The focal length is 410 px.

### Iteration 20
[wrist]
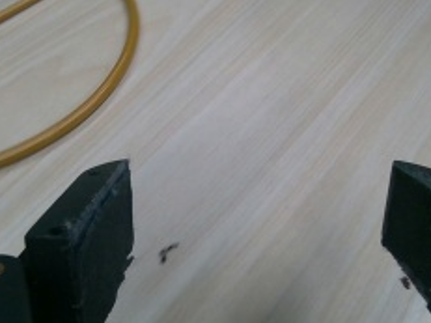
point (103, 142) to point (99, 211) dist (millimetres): 91
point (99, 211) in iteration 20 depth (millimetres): 79

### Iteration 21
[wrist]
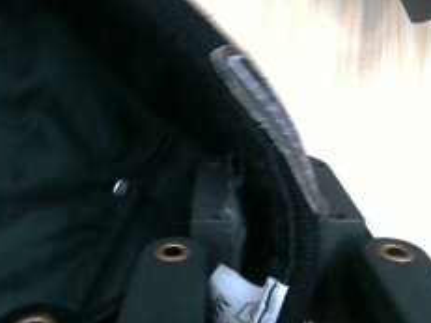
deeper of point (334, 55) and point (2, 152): point (334, 55)
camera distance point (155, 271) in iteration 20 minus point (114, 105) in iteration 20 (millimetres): -37

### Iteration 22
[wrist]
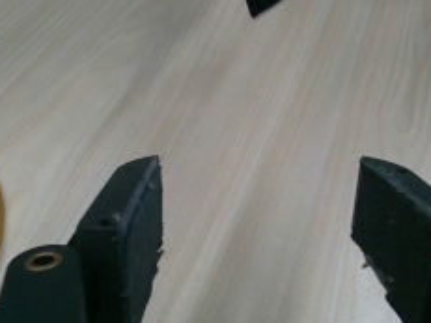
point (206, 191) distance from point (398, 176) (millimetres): 123

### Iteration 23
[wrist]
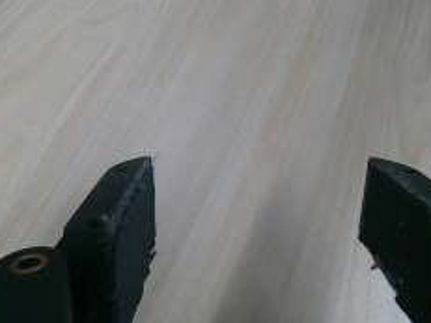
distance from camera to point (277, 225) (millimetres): 167
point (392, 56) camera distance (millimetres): 215
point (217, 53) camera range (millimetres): 216
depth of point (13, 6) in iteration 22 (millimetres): 279
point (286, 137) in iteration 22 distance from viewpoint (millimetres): 222
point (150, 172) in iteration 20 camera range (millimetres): 158
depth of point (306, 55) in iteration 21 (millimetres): 221
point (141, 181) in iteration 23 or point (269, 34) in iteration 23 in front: point (141, 181) in iteration 23
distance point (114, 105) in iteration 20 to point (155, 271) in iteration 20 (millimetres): 75
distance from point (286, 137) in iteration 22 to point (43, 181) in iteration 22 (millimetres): 128
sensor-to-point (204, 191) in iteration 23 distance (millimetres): 174
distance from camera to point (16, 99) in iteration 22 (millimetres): 232
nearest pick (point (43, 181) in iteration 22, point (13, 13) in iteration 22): point (43, 181) in iteration 22
